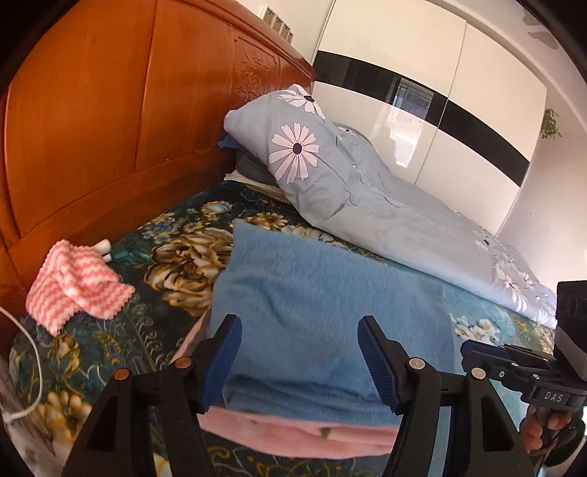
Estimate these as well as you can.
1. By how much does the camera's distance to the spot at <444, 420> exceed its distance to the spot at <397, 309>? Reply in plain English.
Compared with the spot at <397, 309>, the spot at <444, 420> is farther from the lens by 1.2 inches.
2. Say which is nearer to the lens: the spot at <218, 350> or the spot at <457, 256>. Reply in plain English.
Between the spot at <218, 350> and the spot at <457, 256>, the one that comes first in depth is the spot at <218, 350>.
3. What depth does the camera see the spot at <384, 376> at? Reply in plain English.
The camera sees the spot at <384, 376> at a depth of 2.9 inches.
